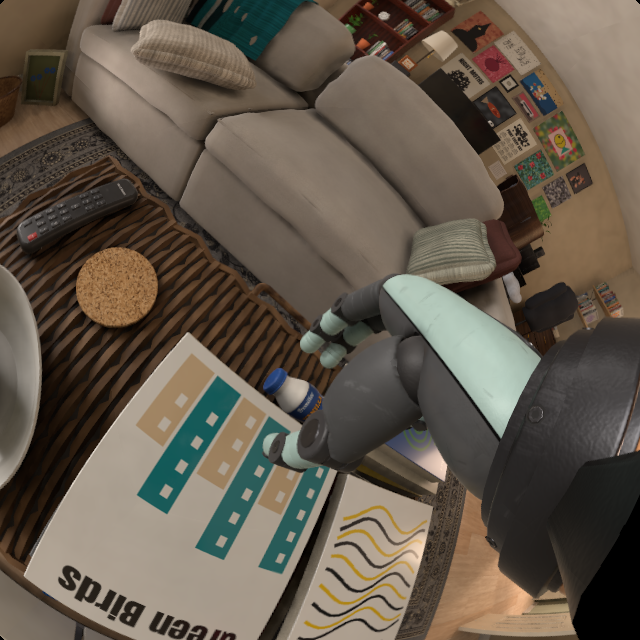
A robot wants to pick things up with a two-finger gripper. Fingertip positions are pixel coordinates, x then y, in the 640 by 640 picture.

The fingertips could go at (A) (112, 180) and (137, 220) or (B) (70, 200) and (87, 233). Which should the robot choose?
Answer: B

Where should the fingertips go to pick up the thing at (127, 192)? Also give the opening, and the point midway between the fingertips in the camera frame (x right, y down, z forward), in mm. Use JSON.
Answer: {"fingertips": [[78, 191], [98, 236]], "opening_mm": 88, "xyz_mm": [-295, -136, 234]}

